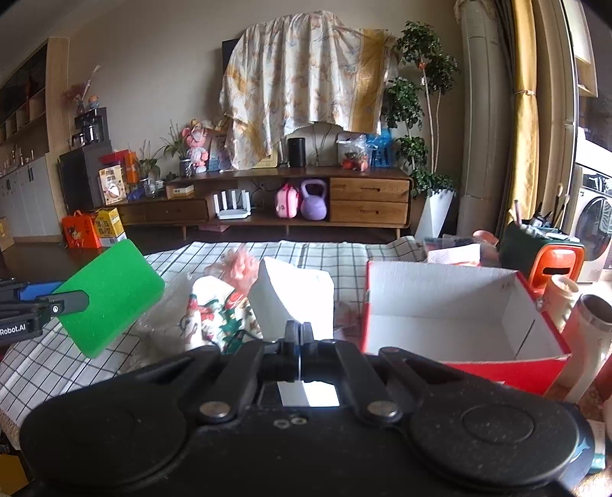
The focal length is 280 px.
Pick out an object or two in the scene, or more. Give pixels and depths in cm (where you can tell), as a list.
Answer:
- white sheet (295, 301)
- red box (454, 317): 44.8 cm

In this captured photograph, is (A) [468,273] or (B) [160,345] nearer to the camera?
(B) [160,345]

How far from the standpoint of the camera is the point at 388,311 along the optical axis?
0.476 metres

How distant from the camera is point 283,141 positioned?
1.886 m

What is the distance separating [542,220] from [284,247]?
0.654 meters

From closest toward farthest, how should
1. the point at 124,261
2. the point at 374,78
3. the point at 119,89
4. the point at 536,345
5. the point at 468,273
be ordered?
the point at 124,261
the point at 536,345
the point at 468,273
the point at 374,78
the point at 119,89

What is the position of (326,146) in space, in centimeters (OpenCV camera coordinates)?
(18.6, -82.0, 193.1)

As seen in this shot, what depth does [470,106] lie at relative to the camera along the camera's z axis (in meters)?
1.352

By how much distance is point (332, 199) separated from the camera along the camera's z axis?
174.6 cm

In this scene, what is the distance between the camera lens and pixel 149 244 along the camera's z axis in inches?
79.10

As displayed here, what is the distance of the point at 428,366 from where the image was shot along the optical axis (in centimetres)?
7.5

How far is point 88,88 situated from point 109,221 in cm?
144.4

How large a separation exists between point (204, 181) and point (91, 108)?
149.3 cm

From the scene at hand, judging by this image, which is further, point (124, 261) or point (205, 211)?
point (205, 211)

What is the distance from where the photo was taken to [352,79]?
5.206 feet

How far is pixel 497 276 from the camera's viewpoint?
0.398 m

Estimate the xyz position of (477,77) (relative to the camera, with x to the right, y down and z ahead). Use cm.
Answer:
(106.1, -110.1, 119.8)

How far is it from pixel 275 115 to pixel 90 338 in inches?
74.07
